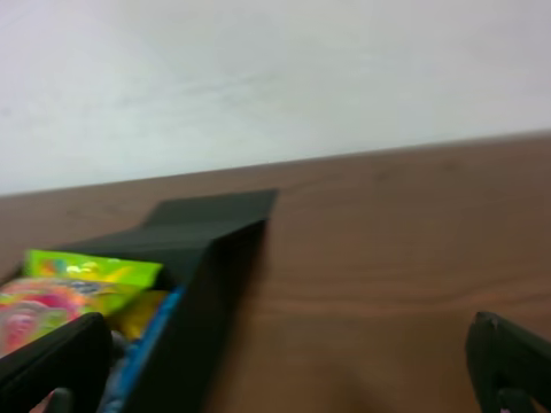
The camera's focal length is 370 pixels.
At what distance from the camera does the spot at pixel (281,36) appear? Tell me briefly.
It's roughly 544 millimeters from the lens.
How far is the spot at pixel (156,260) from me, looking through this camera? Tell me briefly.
The depth is 327 millimeters.
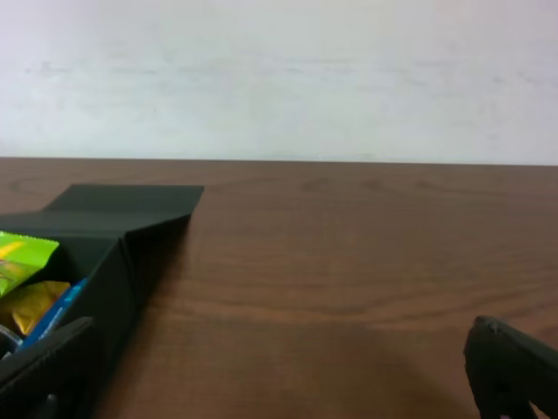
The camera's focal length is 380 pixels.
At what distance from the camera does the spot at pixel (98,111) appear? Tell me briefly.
It's roughly 611 millimeters from the lens.
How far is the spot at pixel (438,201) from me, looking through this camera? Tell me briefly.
The depth is 493 millimeters.
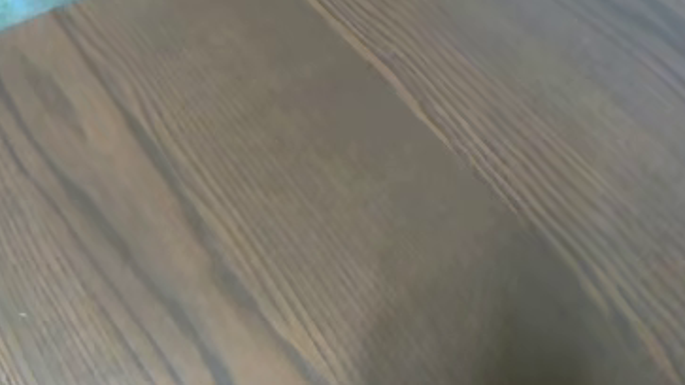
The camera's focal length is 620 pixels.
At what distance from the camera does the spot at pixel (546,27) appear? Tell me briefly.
It's roughly 559 millimeters from the lens.
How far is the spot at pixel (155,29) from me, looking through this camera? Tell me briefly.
The depth is 512 millimeters.
